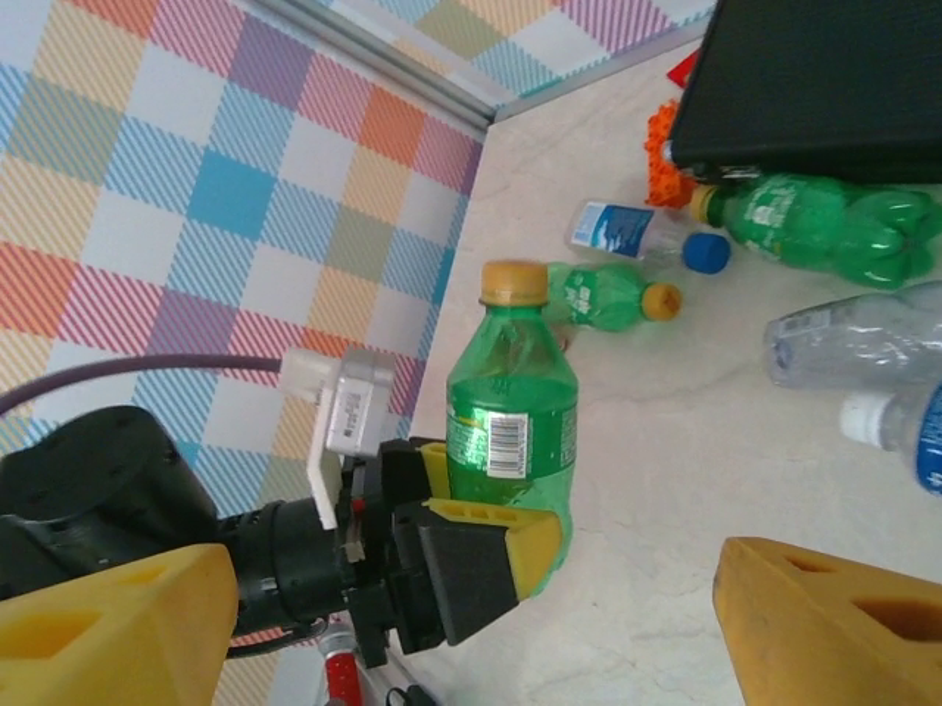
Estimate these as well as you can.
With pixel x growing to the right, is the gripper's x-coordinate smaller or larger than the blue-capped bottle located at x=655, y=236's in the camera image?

smaller

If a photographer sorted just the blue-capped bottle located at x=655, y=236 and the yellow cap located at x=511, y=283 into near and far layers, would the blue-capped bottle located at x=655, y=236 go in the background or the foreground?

the background

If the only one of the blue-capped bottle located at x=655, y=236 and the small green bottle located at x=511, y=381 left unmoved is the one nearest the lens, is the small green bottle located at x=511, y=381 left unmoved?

yes

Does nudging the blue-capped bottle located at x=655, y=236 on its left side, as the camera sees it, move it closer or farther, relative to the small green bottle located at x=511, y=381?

farther

